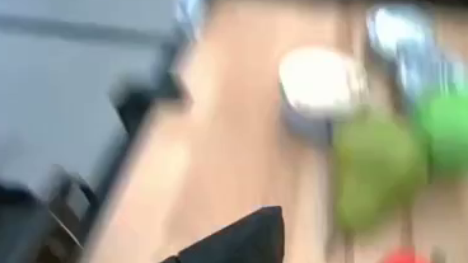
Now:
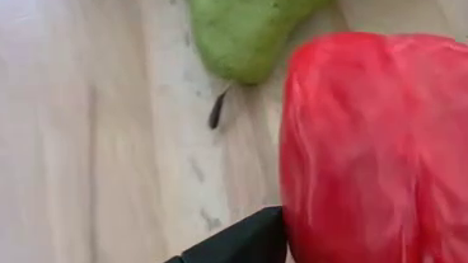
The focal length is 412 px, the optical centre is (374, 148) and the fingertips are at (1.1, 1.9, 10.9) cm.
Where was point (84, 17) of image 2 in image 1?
[272, 166]
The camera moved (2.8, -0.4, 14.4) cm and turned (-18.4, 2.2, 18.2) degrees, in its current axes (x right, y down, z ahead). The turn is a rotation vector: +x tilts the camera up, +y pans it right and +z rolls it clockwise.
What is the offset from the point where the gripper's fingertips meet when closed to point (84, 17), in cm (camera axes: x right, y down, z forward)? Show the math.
Match in image 1: (272, 166)
Lens distortion: small
Without the rotation = (272, 166) rotated by (18.4, -2.2, -18.2) degrees = (242, 68)
Parallax in x = 242 - 84 = 158 px
Pixels from centre = 242 - 374 = -132 px
Depth = (focal length * move right - pixels from centre * move ahead) / parallax = (412 * 2.8 - (-132) * 14.4) / 158 = (1153.6 - (-1900.8)) / 158 = 3054.4 / 158 = 19.3 cm
Right of the camera ~ -13.8 cm
Down from the camera ~ -6.2 cm
Offset = (right, down, depth) - fingertips = (-13.8, -6.2, 19.3) - (1.1, 1.9, 10.9) = (-14.9, -8.1, 8.4) cm
Between the fingers? no
